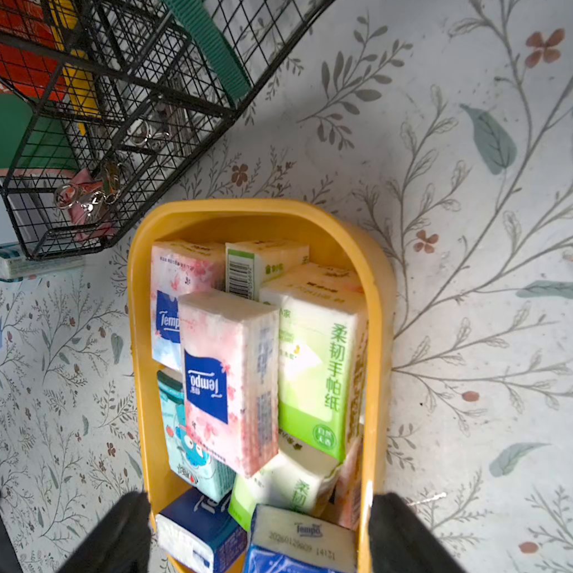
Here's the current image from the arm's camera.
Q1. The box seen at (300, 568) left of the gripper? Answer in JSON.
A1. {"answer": false}

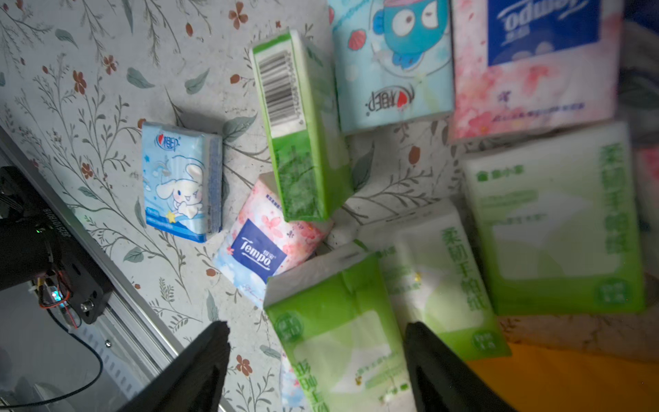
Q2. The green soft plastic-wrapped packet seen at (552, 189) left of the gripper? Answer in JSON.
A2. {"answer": false}

